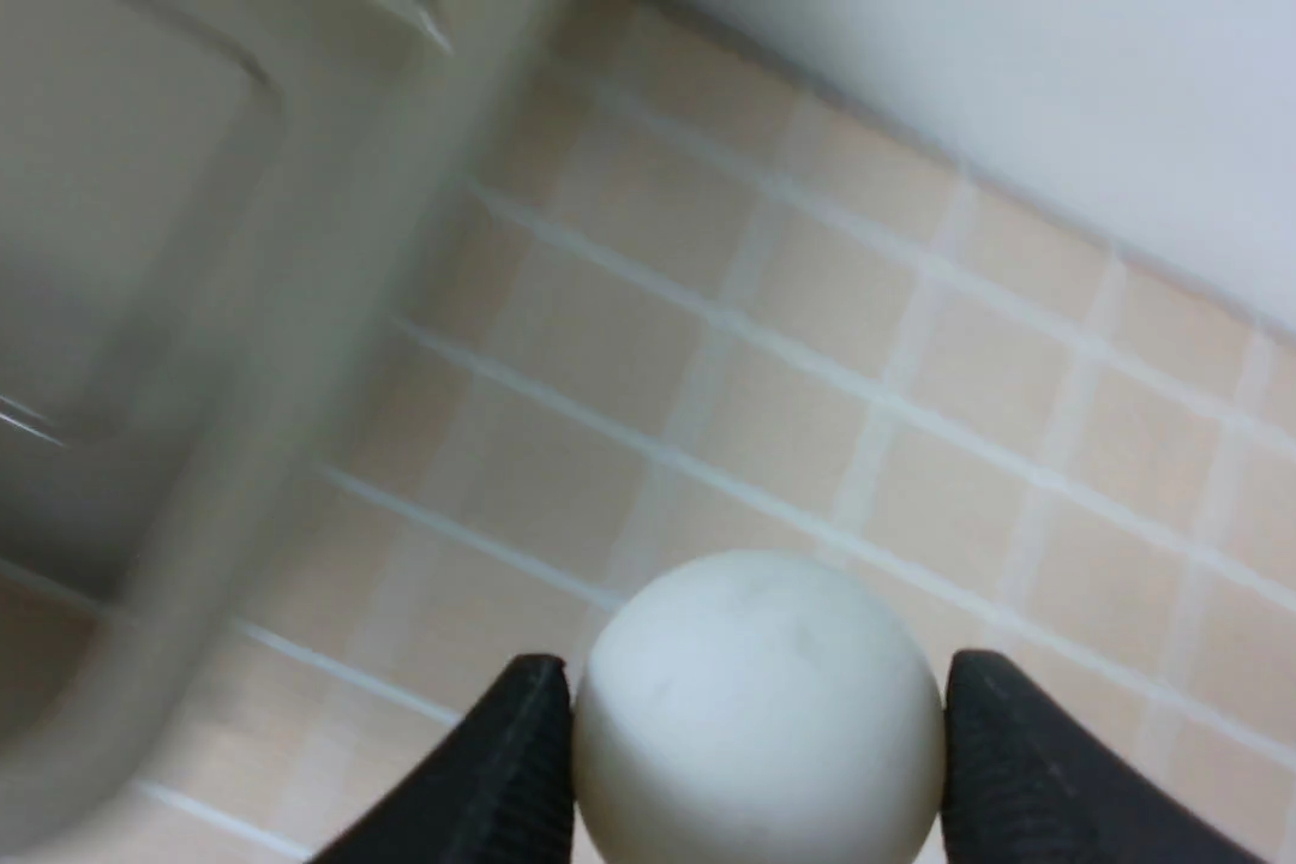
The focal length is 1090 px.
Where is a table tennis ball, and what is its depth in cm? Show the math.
Location: (757, 715)
Endpoints: (576, 708), (940, 708)
Apparent size = 940 - 576 = 364 px
Real size ≈ 3.6 cm
Depth = focal length × real size / apparent size = 1090 × 3.6 / 364 = 10.8 cm
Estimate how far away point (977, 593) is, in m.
0.282
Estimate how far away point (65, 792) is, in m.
0.152
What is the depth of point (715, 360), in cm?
27.5
